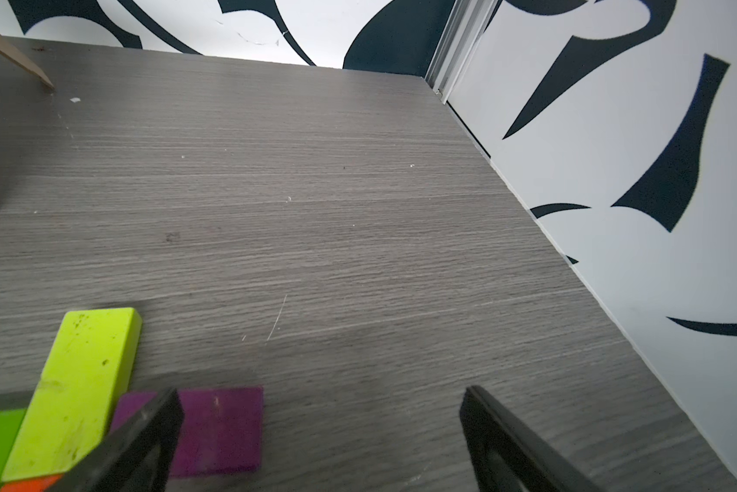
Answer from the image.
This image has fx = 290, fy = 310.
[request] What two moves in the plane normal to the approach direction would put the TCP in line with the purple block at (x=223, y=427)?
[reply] 44 mm left, 34 mm down.
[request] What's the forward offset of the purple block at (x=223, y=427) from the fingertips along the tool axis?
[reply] 13 mm.
